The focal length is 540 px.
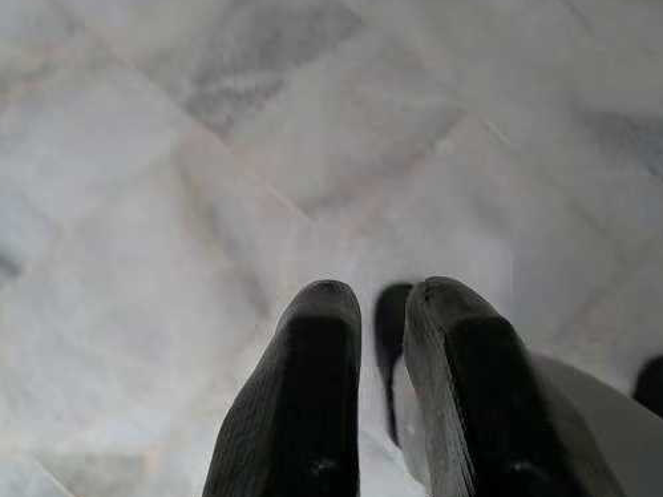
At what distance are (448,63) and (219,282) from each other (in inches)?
16.24

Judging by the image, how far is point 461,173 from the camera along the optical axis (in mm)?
690

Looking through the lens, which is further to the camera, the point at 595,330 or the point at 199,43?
the point at 199,43

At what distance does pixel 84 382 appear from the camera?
0.708 meters

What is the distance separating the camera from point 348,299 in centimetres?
9.0

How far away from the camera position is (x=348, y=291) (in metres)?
0.093

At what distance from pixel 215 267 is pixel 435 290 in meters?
0.638

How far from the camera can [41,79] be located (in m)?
0.766

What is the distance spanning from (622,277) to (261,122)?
0.500m

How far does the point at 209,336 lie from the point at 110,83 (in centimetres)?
37.3

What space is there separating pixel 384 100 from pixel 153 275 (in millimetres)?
380

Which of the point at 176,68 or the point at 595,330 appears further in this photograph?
the point at 176,68

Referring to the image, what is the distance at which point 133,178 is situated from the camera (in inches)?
28.73

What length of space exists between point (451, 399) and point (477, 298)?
0.023 m

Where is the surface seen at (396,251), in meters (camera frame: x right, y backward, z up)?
(0.083, -0.686, -0.005)

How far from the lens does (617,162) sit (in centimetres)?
67.7

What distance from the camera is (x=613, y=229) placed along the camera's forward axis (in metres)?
0.665

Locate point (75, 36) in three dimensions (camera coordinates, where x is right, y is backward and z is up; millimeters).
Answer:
(-359, -769, 297)

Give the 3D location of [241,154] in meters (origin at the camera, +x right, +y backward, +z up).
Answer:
(-0.118, -0.719, 0.123)

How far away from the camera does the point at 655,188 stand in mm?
667
